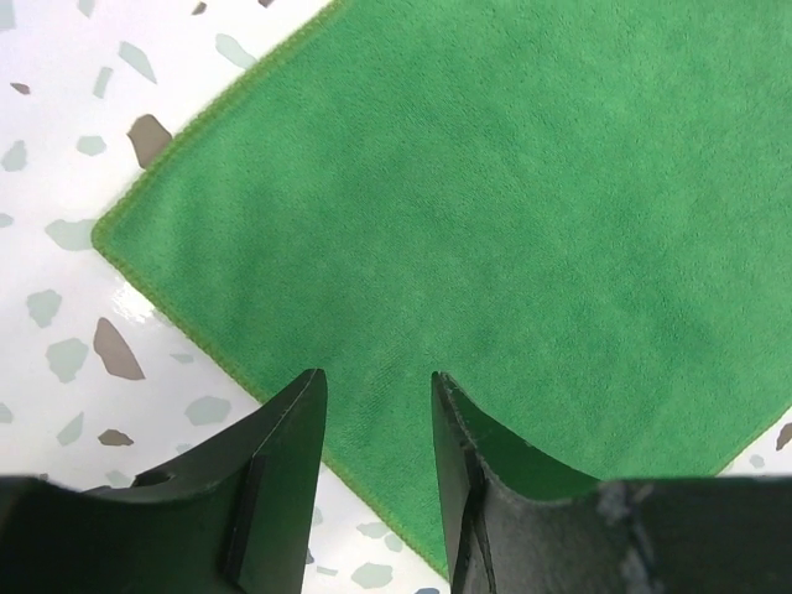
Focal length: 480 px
How much approach distance remains between the fingertips and the green towel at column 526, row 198? Reply in plain English. Answer: 3.4 inches from the fingertips.
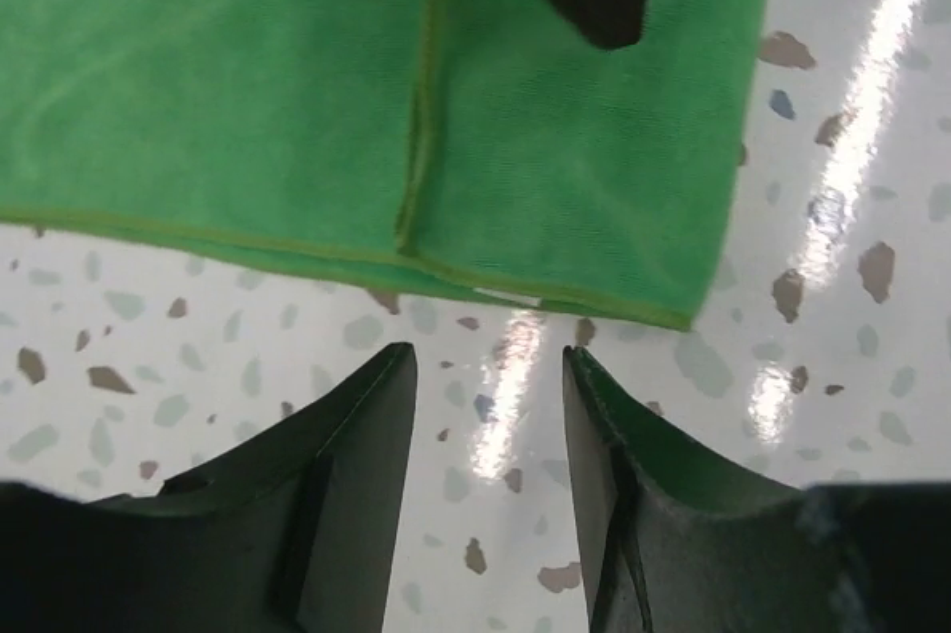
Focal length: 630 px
How much approach distance remains between the fingertips and the green towel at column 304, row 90? Reply in plain English. Answer: 5.6 inches from the fingertips.
